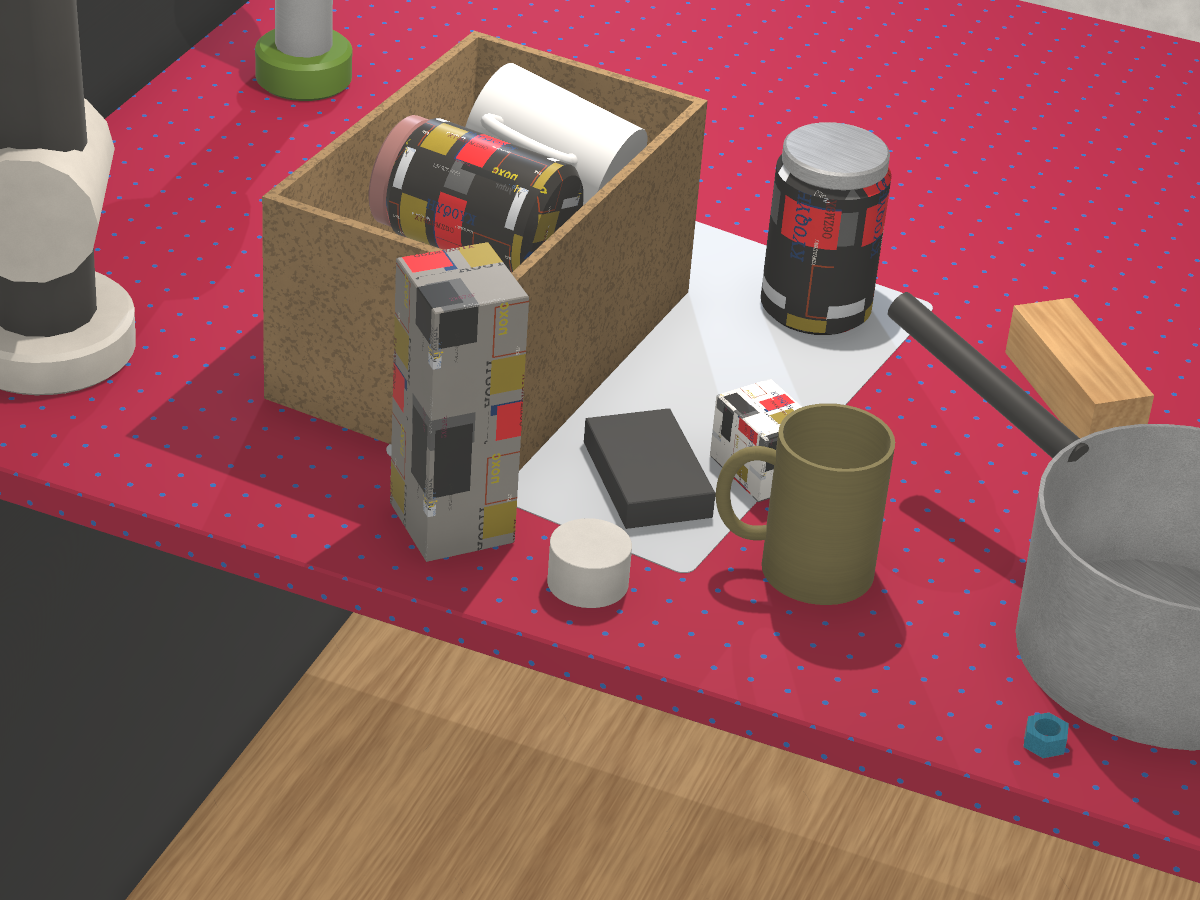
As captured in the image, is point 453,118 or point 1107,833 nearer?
point 1107,833

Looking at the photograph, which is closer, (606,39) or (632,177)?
(632,177)

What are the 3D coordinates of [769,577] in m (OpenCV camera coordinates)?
(0.115, 0.086, 1.818)

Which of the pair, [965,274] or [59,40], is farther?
[965,274]

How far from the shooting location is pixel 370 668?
10.149ft

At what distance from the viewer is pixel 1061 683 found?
1.73 metres

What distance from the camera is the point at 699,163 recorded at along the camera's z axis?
203.9 cm

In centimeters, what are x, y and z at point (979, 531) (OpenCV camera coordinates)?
(26.6, 5.7, 188.3)

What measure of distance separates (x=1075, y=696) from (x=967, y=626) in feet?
0.34

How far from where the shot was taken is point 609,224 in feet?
6.26

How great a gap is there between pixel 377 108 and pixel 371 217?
8.4 centimetres

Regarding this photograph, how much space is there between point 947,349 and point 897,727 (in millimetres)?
277

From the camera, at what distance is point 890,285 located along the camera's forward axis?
2.14 meters

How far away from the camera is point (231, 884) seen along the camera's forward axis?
2.80 m

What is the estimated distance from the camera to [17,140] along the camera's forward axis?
184.5 cm

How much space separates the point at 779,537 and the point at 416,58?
2.569 feet

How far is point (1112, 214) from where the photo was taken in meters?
2.25
